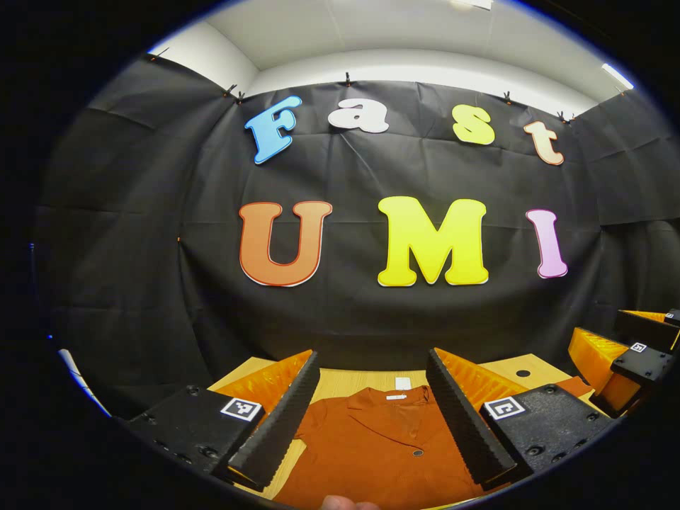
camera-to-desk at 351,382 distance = 624 mm
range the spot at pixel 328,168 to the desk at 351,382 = 806 mm
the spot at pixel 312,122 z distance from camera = 740 mm
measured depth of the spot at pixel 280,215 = 718 mm
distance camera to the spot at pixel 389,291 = 655 mm
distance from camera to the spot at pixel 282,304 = 695 mm
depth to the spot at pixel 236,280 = 715 mm
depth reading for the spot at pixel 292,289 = 693 mm
